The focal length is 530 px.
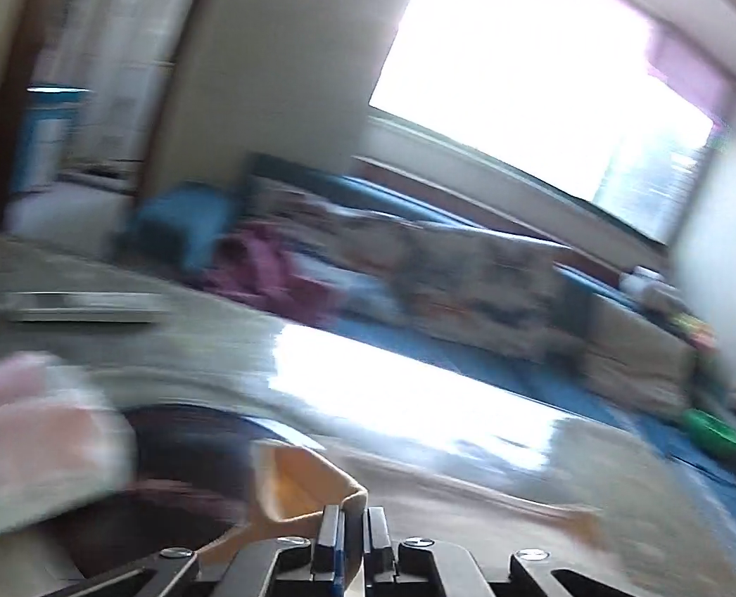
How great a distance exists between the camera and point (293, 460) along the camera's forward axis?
0.179m

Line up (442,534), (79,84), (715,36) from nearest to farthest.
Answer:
1. (442,534)
2. (715,36)
3. (79,84)

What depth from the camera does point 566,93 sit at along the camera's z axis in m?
2.634

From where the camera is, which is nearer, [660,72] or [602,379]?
[602,379]

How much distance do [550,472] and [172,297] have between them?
0.469 m

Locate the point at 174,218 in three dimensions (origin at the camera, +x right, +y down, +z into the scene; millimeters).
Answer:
(-483, -216, 1253)

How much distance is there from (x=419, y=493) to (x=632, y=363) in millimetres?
2009

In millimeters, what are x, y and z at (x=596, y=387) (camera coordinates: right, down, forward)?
(939, 337, 1973)

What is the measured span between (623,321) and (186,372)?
2.085 m

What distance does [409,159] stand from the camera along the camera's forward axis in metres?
2.613

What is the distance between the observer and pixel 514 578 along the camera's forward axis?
0.088 m

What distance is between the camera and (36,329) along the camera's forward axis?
16.06 inches

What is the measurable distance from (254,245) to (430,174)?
139.6cm

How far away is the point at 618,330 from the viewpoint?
208.8 cm

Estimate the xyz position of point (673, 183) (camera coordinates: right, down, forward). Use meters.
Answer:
(1.897, -0.799, 2.830)

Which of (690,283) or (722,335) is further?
(690,283)

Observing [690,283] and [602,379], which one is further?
[690,283]

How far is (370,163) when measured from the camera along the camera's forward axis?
2154 millimetres

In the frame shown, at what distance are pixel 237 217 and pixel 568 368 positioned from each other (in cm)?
145.5

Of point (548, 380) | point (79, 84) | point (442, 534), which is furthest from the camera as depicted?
point (79, 84)

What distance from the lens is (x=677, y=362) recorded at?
210.3 centimetres

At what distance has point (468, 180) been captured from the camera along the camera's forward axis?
2669mm

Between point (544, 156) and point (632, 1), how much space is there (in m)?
1.168
